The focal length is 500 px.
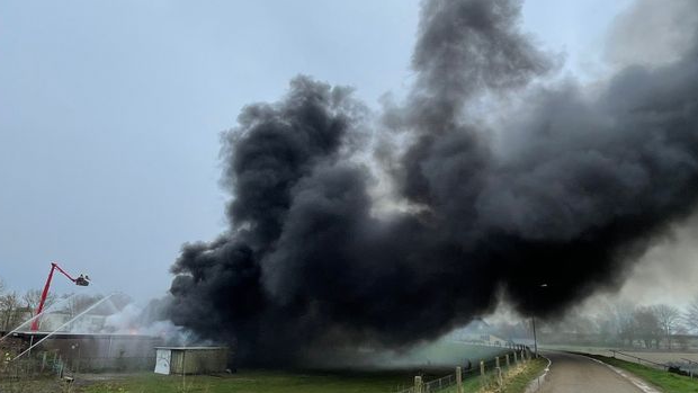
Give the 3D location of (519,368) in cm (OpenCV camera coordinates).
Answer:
(853, 869, 2552)

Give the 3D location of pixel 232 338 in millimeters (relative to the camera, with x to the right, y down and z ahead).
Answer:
(-13017, 15902, 55174)

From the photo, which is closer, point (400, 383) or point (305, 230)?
point (400, 383)

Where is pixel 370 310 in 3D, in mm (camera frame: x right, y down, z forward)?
(2164, 11553, 50508)

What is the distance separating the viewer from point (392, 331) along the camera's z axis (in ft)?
169

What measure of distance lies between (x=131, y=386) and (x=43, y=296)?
48.2 m

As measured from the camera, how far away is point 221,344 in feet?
175

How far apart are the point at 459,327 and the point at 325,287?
576 inches

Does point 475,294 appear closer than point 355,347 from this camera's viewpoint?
Yes

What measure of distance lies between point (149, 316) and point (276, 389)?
132ft

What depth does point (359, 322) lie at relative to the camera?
5378cm

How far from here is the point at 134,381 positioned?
35253 mm

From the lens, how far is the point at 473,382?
1994cm

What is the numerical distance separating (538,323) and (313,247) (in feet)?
95.7

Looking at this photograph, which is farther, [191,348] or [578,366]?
[191,348]

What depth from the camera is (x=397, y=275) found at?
4691cm

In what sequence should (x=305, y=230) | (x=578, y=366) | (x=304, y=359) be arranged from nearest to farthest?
(x=578, y=366) < (x=305, y=230) < (x=304, y=359)

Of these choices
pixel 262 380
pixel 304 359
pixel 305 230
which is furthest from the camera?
pixel 304 359

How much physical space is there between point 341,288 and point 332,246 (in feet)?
16.6

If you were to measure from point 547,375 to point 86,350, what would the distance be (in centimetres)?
4065

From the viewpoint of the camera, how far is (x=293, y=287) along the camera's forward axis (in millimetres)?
47971

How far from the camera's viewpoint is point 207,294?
55.0 metres

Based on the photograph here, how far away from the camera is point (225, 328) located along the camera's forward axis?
5556 centimetres
